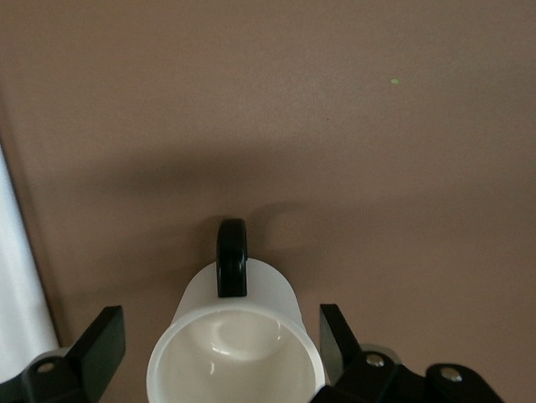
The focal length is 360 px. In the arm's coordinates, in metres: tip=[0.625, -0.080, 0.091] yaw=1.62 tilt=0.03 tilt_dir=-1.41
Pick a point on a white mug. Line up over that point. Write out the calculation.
White mug: at (234, 350)
Going straight down, the gripper lands at: (226, 286)
Error right in the picture ≈ -0.001 m
Error up in the picture ≈ -0.081 m
Picture right, in the arm's axes = (cos(yaw), sin(yaw)) = (cos(1.62), sin(1.62)) = (-0.049, 0.999)
Picture up, in the arm's axes = (-sin(yaw), cos(yaw)) = (-0.999, -0.049)
Move = error right × picture right + error up × picture up = -0.001 × (-0.049, 0.999) + (-0.081) × (-0.999, -0.049) = (0.081, 0.003) m
Goal = tip + move = (0.625, -0.080) + (0.081, 0.003) = (0.706, -0.077) m
Distance to move = √(0.081² + 0.003²) = 0.081 m
Lined up before the move (within 0.02 m)? 0.081 ≥ 0.02, so no
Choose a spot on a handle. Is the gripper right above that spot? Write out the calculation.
Handle: at (231, 240)
Going straight down, the gripper lands at: (226, 286)
Error right in the picture ≈ 0.002 m
Error up in the picture ≈ 0.024 m
Picture right, in the arm's axes = (cos(yaw), sin(yaw)) = (cos(1.62), sin(1.62)) = (-0.049, 0.999)
Picture up, in the arm's axes = (-sin(yaw), cos(yaw)) = (-0.999, -0.049)
Move = error right × picture right + error up × picture up = 0.002 × (-0.049, 0.999) + 0.024 × (-0.999, -0.049) = (-0.024, 0.001) m
Goal = tip + move = (0.625, -0.080) + (-0.024, 0.001) = (0.601, -0.079) m
Distance to move = √((-0.024)² + 0.001²) = 0.024 m
Lined up (within 0.02 m)? 0.024 ≥ 0.02, so no
